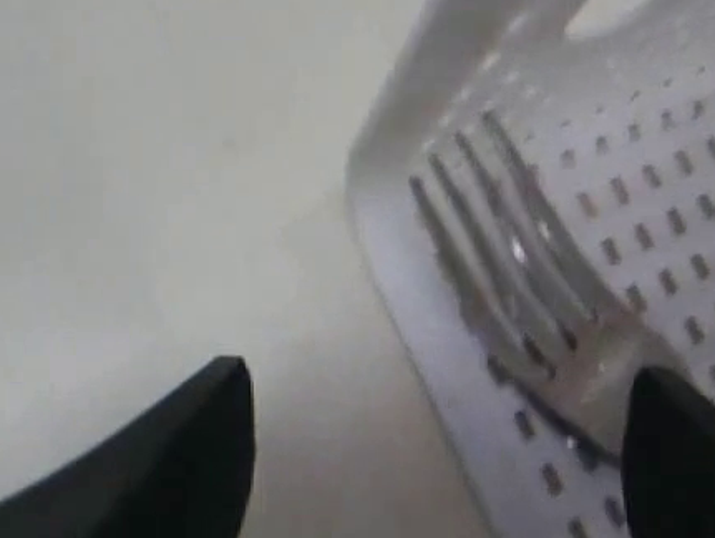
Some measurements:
> What's the distance from my viewpoint to pixel (393,286)?
1. 16.0 centimetres
2. 29.2 centimetres
1
> Estimate the camera's range to pixel (15,391).
1. 25.9 centimetres
2. 15.0 centimetres
2
> Estimate how far from the lens pixel (118,254) is.
1. 9.6 centimetres
2. 15.5 centimetres
2
> What's the 3D distance pixel (52,27) to pixel (118,254)?
1. 1.5 centimetres
2. 4.7 centimetres
3. 2.6 centimetres
2
